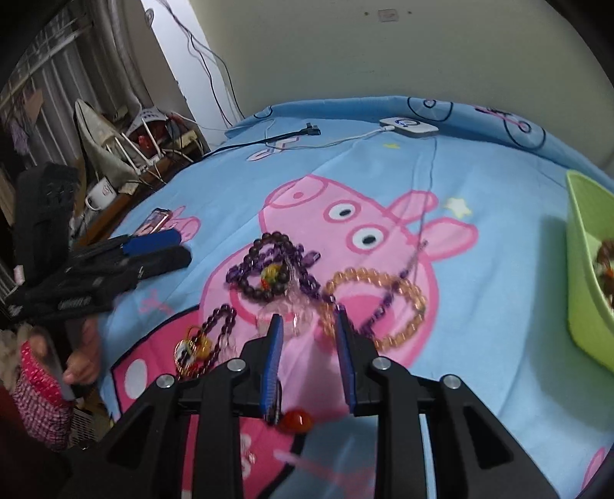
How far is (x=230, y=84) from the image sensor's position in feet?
1.807

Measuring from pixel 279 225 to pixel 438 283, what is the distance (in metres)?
0.151

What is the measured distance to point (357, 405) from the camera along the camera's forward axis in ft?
0.208

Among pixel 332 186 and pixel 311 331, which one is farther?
pixel 332 186

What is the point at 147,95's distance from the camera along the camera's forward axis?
643 millimetres

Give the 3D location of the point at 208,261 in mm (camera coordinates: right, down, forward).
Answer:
(-100, 0, 220)

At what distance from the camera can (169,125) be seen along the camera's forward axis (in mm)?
560

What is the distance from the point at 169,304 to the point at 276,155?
27.6 cm

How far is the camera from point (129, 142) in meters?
0.518

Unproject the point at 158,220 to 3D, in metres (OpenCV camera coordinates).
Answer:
(-0.247, -0.068, 0.326)

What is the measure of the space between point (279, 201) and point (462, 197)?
7.44 inches

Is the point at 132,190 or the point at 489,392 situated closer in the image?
the point at 489,392

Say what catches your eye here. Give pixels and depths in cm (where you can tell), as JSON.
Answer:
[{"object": "green basket", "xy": [583, 276]}, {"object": "purple beads", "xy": [268, 253], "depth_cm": 20.2}, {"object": "cartoon bedsheet", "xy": [499, 307], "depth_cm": 11.0}, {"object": "amber bracelet", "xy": [374, 303]}, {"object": "beaded bracelets", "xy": [291, 280]}]

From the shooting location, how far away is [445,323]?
11.9 centimetres

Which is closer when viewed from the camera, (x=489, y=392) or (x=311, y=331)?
(x=489, y=392)

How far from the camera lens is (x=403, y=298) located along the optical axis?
0.139 metres

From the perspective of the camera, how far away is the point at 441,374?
10.2 cm

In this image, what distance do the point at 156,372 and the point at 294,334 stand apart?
13.0cm
